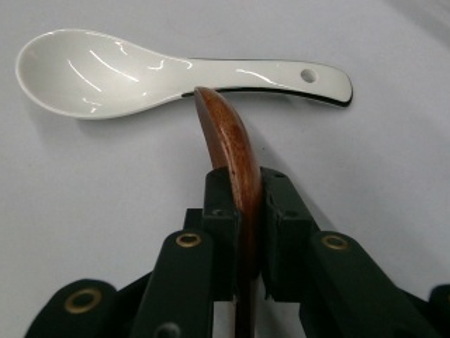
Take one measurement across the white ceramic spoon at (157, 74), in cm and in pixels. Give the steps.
Actual size ≈ 13.0 cm
Edges: (16, 74), (345, 74)
Size in the image = 345 - 16 = 329 px
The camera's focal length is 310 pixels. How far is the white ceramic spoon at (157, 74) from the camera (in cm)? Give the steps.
Distance = focal length * actual size / size in the image = 310 * 13.0 / 329 = 12.2 cm
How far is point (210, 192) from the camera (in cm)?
8.3
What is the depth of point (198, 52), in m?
0.141
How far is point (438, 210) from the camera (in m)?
0.104
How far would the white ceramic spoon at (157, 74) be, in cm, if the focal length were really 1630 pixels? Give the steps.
Distance = focal length * actual size / size in the image = 1630 * 13.0 / 329 = 64.4 cm
